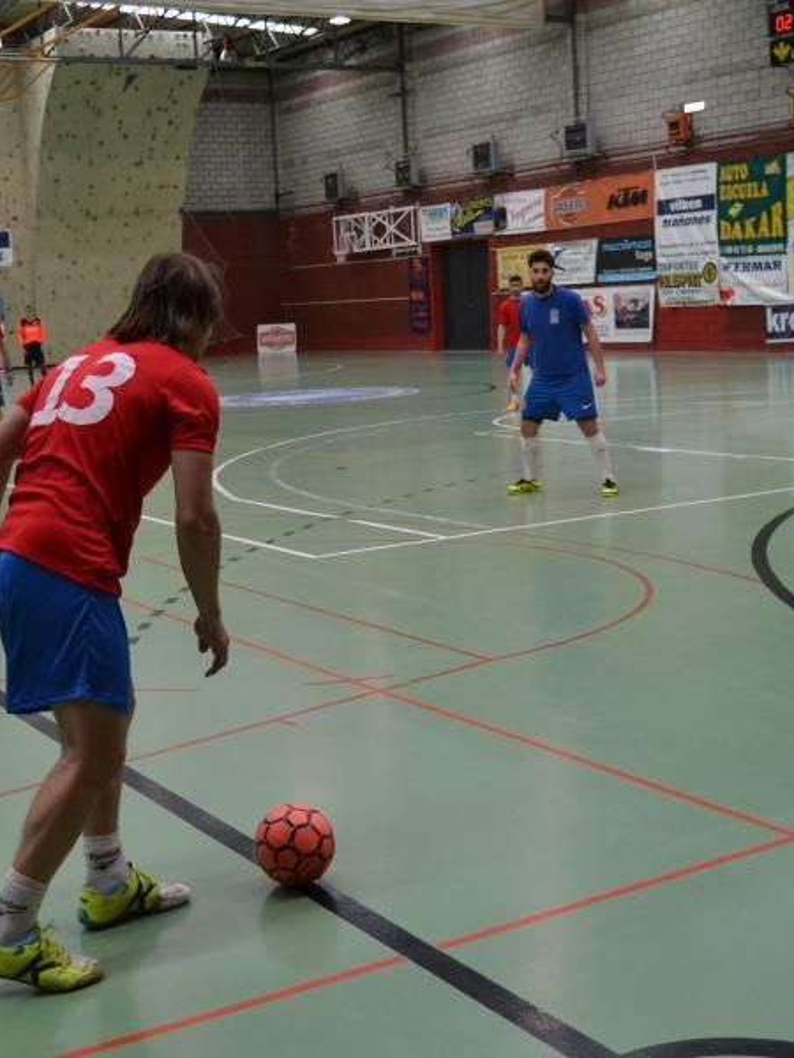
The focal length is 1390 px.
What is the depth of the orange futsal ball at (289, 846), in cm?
418.8
